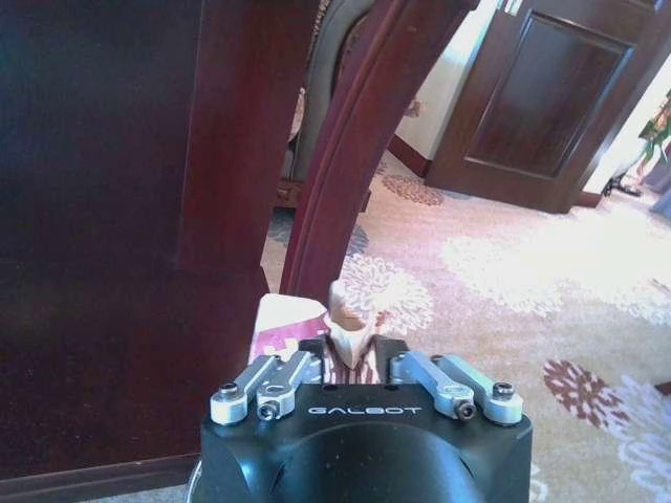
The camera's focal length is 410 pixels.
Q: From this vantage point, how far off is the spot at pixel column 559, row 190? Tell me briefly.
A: Somewhere near 2.13 m.
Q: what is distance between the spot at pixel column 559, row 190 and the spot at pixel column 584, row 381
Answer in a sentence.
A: It's about 1.37 m.
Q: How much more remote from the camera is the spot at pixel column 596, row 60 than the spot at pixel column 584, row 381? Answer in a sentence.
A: That's about 0.71 m.
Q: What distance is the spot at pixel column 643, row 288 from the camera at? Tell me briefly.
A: Around 1.67 m.
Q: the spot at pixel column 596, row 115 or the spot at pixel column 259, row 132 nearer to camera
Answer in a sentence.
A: The spot at pixel column 259, row 132 sits closer.
